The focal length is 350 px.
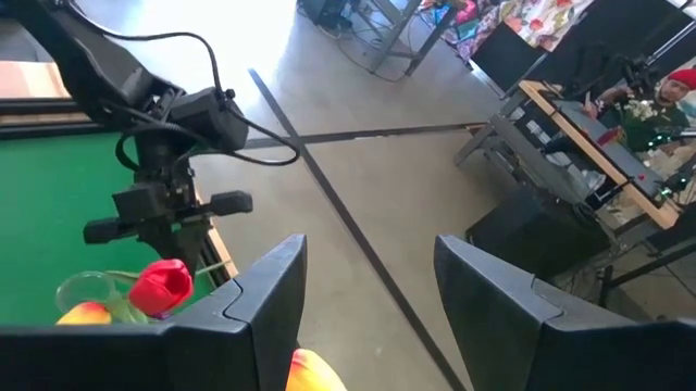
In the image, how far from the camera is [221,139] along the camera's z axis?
1.294 ft

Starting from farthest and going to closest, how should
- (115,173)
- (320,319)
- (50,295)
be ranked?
(320,319) → (115,173) → (50,295)

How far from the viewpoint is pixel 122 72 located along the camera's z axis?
0.364m

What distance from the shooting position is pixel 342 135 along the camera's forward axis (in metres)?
2.412

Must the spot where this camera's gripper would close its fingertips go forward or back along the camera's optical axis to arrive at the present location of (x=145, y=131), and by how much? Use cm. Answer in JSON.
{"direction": "forward", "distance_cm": 26.9}

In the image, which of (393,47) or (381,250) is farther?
(393,47)

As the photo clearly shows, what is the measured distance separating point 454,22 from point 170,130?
496.8 cm

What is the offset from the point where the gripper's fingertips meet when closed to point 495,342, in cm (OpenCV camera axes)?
(2.0, 1.3, -3.7)

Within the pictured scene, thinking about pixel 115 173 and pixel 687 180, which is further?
pixel 687 180

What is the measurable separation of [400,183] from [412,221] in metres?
0.308

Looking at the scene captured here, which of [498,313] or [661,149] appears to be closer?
[498,313]

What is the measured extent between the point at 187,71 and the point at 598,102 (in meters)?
2.800

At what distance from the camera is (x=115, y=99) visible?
0.356m

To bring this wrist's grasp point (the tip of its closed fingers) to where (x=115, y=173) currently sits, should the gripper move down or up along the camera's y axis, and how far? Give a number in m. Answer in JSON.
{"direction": "up", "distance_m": 0.051}

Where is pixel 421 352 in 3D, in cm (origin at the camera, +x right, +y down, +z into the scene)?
(35.2, 74.7, 163.8)

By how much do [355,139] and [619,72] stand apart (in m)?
1.856

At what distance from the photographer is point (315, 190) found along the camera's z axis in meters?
1.971

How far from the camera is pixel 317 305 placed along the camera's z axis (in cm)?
153.5

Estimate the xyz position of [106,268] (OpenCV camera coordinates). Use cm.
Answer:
(-33.7, 10.7, 49.1)

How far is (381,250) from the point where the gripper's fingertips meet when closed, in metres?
1.847

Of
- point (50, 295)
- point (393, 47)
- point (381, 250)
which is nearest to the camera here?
point (50, 295)

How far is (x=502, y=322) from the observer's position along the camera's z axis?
0.228 ft

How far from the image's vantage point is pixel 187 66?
6.947 ft

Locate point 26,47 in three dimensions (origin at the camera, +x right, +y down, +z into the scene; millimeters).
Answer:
(-1483, -675, 1620)

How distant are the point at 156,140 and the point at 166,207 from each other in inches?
3.02

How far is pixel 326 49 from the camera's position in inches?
121.92

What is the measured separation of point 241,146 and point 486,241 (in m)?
2.055
